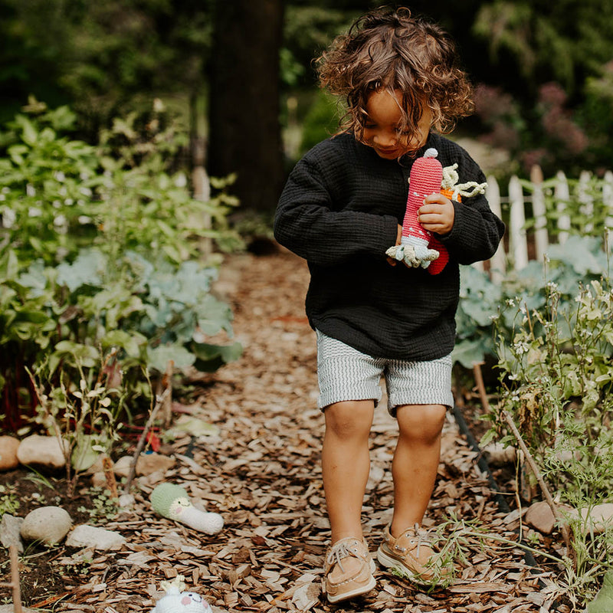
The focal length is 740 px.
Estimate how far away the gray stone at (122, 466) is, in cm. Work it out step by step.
Opposite edges: (125, 455), (125, 477)
Real size ≈ 7.8 cm
Size in the image = 477 - 455 = 22 px
Depth = focal length · real size / size in the image = 740 · 7.8 / 22 = 262.4 cm
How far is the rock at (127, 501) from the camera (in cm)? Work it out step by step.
Opposite edges: (118, 501), (135, 501)
Real size ≈ 5.7 cm
Size in the image = 135 - 118 = 17 px
Depth = focal length · real size / size in the image = 740 · 5.7 / 17 = 248.1 cm
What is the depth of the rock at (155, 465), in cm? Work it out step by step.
Opposite edges: (136, 466), (175, 462)
Real size ≈ 14.4 cm
Size in the image = √((175 - 136)² + (466 - 462)²) = 39 px
Depth = focal length · real size / size in the image = 740 · 14.4 / 39 = 273.2 cm
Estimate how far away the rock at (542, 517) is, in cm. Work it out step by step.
Opposite edges: (527, 509), (555, 523)
Real size ≈ 9.4 cm
Size in the image = √((555 - 527)² + (523 - 509)²) = 31 px
Depth = focal length · real size / size in the image = 740 · 9.4 / 31 = 224.4 cm
